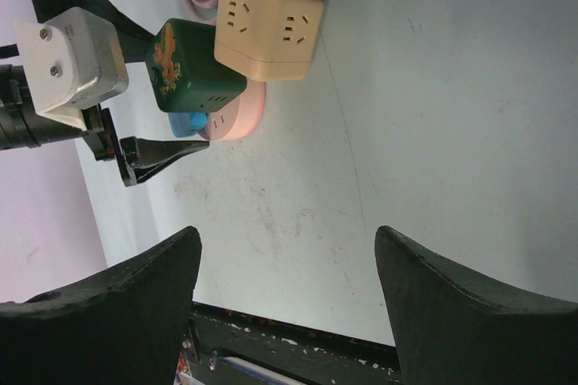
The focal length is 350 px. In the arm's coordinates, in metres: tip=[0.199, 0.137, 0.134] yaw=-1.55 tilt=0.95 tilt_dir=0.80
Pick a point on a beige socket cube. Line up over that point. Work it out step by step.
Beige socket cube: pixel (270, 36)
Spot straight below the gripper: (419, 182)
Offset right in the picture ≈ -0.079 m
Offset up in the picture ≈ 0.096 m
Picture right, in the arm's axes = (cos(yaw), sin(yaw)) = (cos(-1.55), sin(-1.55)) = (0.021, -1.000)
Picture up, in the arm's axes = (-sin(yaw), cos(yaw)) = (1.000, 0.021)
Move = offset right × picture right + offset up × picture up = -0.079 × (0.021, -1.000) + 0.096 × (1.000, 0.021) = (0.094, 0.081) m
Target = tip + move = (0.199, 0.137) + (0.094, 0.081) = (0.293, 0.218) m
Length of the move = √(0.094² + 0.081²) = 0.124 m
Lined up before moving (within 0.02 m)? 0.124 ≥ 0.02, so no
